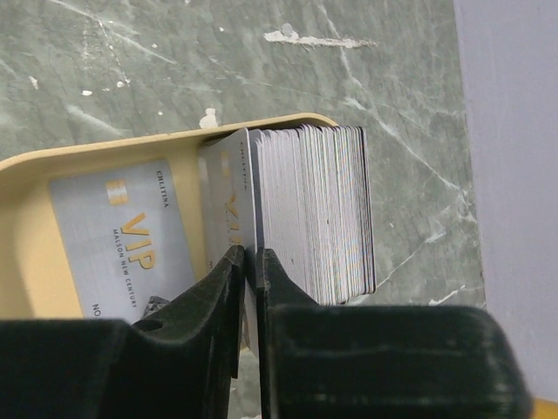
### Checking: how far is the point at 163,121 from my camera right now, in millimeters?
Approximately 190 millimeters.

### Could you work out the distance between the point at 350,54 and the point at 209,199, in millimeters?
Approximately 161 millimeters.

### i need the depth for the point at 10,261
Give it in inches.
Approximately 5.8 inches.

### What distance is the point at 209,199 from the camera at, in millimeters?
Approximately 181 millimeters.

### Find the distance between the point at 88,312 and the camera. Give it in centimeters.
Approximately 16.6 centimeters.

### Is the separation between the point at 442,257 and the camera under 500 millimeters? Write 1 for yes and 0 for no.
1

